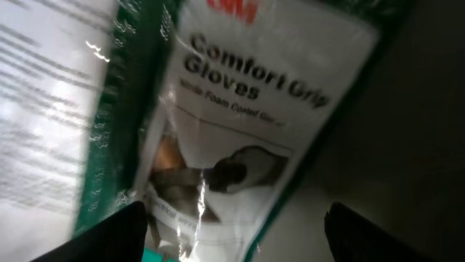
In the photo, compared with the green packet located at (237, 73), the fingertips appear lower.
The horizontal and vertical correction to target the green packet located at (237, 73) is 0.00 m right and 0.05 m up.
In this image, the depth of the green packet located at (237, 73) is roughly 0.09 m.
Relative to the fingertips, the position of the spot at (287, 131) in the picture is higher.
